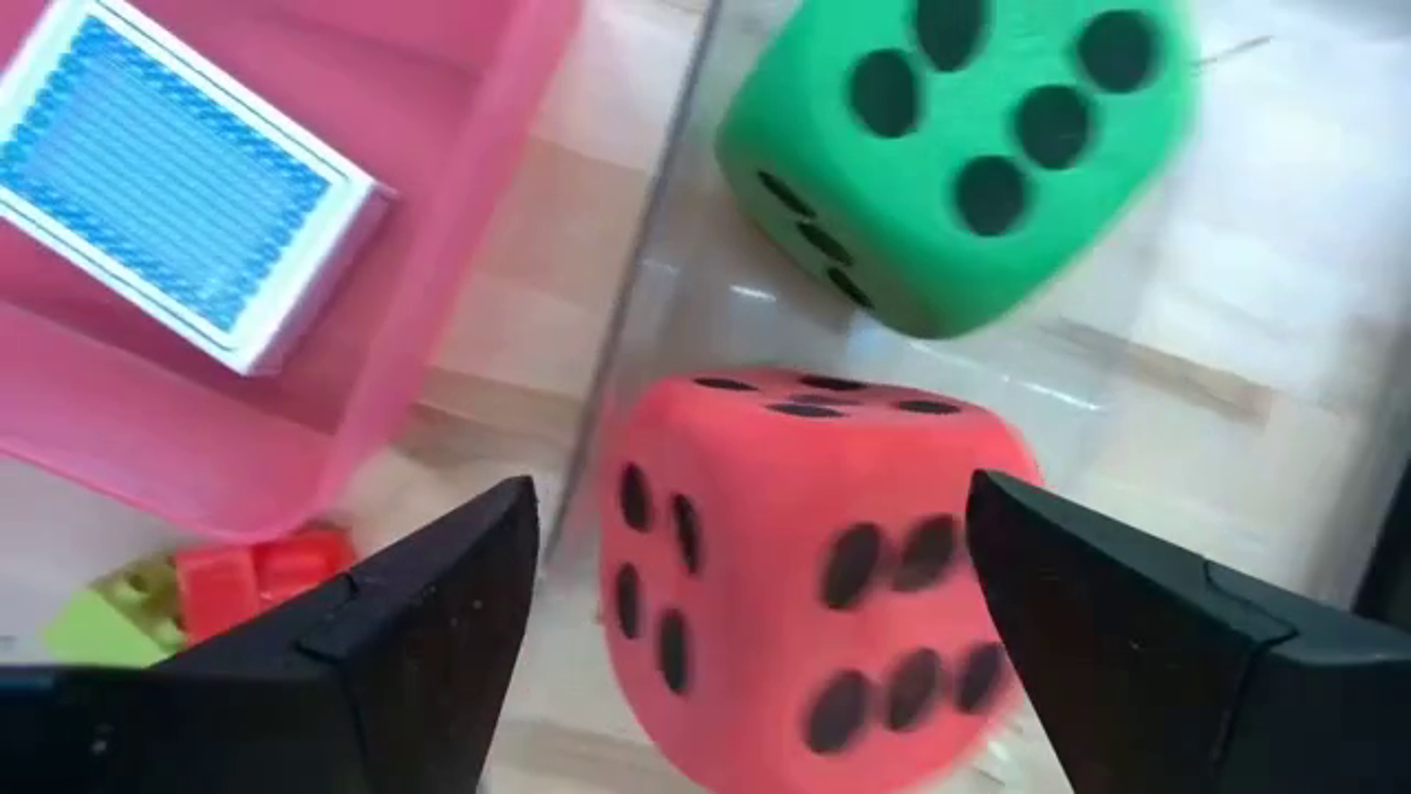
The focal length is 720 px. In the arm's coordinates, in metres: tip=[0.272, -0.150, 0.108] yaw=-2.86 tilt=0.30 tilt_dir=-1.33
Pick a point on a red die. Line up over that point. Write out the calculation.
Red die: pixel (805, 561)
Going straight down, the gripper lands at: (758, 483)
Error right in the image ≈ 0.009 m
Error up in the image ≈ -0.014 m
Image right, in the arm's axes = (cos(yaw), sin(yaw)) = (cos(-2.86), sin(-2.86)) = (-0.961, -0.278)
Image up, in the arm's axes = (-sin(yaw), cos(yaw)) = (0.278, -0.961)
Move = error right · image right + error up · image up = 0.009 · (-0.961, -0.278) + (-0.014) · (0.278, -0.961) = (-0.013, 0.011) m
Goal = tip + move = (0.272, -0.150) + (-0.013, 0.011) = (0.259, -0.139) m
Length of the move = √((-0.013)² + 0.011²) = 0.017 m
Lined up before the move (within 0.02 m)? 0.017 < 0.02, so yes
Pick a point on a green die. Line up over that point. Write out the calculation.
Green die: pixel (957, 144)
Going straight down, the gripper lands at: (758, 483)
Error right in the image ≈ 0.042 m
Error up in the image ≈ 0.067 m
Image right, in the arm's axes = (cos(yaw), sin(yaw)) = (cos(-2.86), sin(-2.86)) = (-0.961, -0.278)
Image up, in the arm's axes = (-sin(yaw), cos(yaw)) = (0.278, -0.961)
Move = error right · image right + error up · image up = 0.042 · (-0.961, -0.278) + 0.067 · (0.278, -0.961) = (-0.022, -0.076) m
Goal = tip + move = (0.272, -0.150) + (-0.022, -0.076) = (0.250, -0.226) m
Length of the move = √((-0.022)² + (-0.076)²) = 0.079 m
Lined up before the move (within 0.02 m)? 0.079 ≥ 0.02, so no
